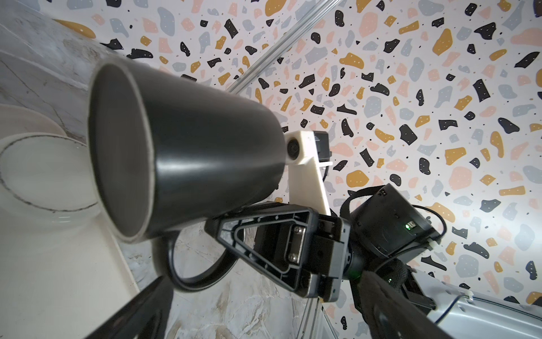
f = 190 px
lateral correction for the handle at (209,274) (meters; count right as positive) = -0.039
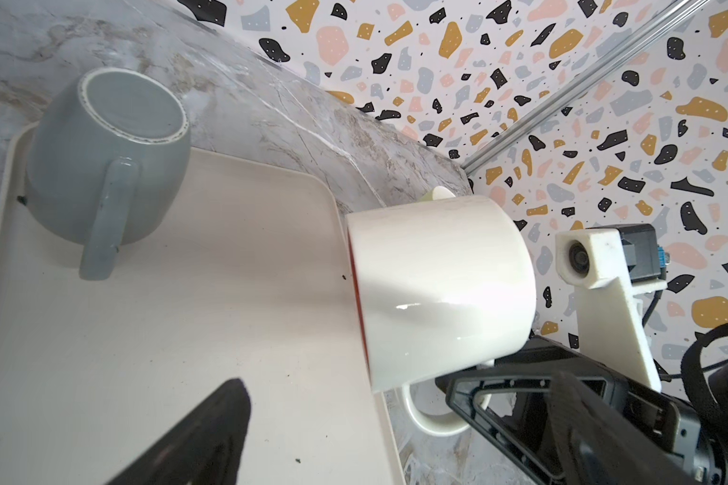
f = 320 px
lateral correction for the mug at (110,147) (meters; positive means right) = -0.159
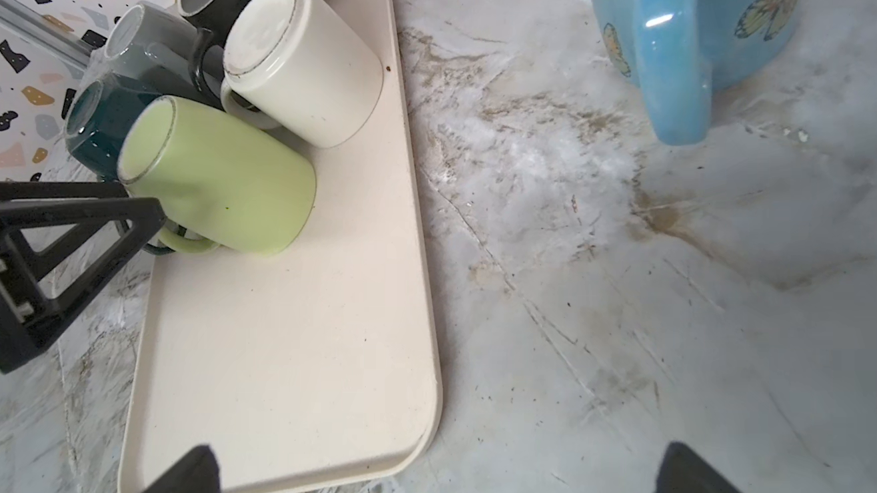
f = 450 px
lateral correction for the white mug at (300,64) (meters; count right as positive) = -0.091
